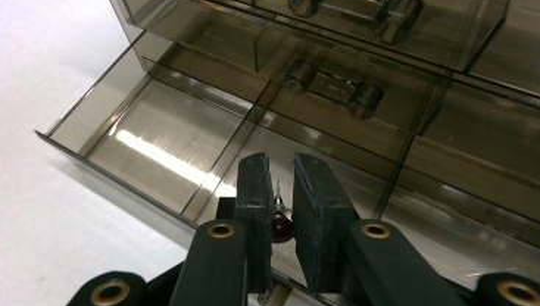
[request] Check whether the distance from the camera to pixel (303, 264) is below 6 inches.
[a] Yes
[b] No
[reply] a
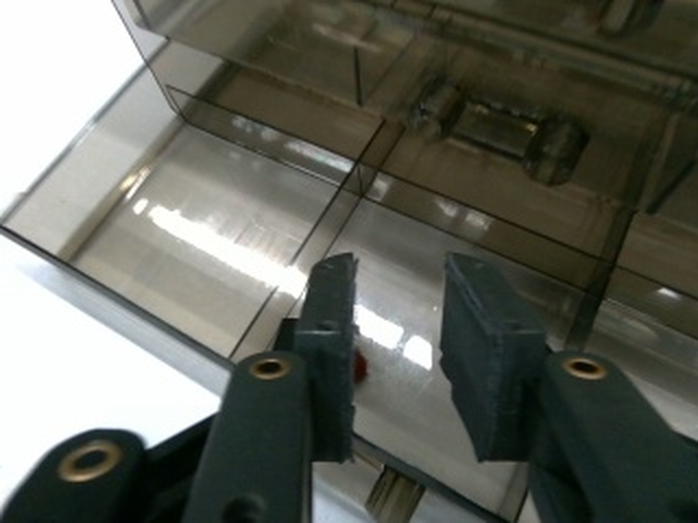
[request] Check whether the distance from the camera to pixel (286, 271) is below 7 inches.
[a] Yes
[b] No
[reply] a
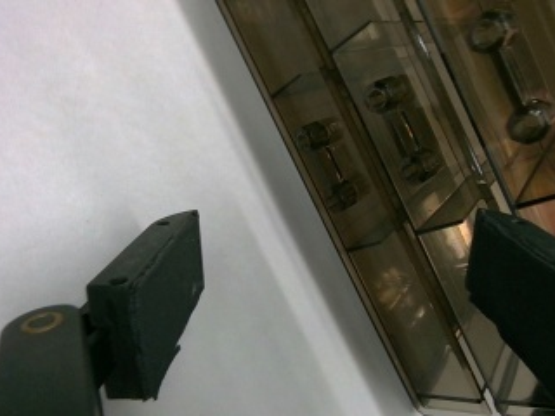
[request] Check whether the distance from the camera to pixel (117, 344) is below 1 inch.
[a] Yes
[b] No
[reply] b
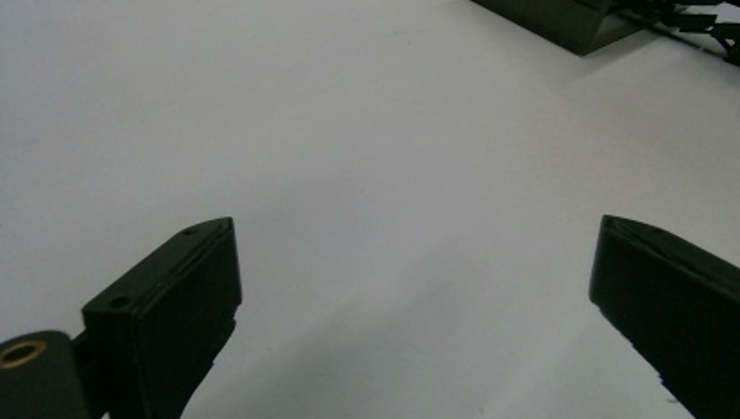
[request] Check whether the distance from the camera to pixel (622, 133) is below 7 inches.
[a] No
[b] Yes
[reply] a
